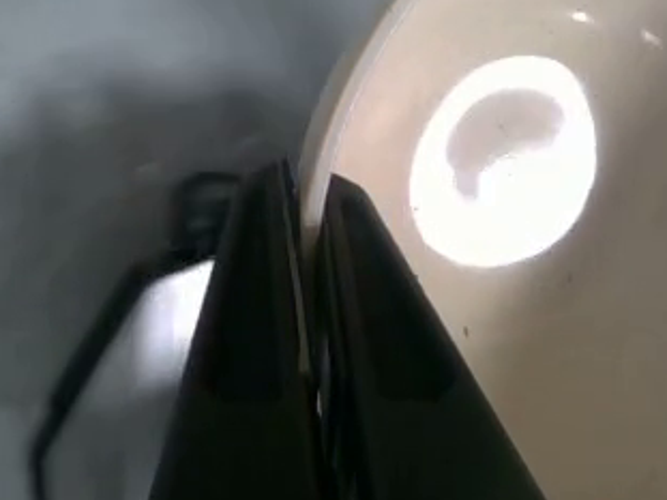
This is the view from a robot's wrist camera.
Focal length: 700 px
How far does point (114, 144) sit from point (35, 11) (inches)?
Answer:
5.6 inches
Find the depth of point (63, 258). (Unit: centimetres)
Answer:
66.4 centimetres
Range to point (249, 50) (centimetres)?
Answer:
69.8 centimetres
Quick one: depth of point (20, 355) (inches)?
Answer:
26.3 inches
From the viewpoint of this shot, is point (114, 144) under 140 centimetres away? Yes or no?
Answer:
Yes
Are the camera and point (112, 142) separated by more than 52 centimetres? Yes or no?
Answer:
Yes
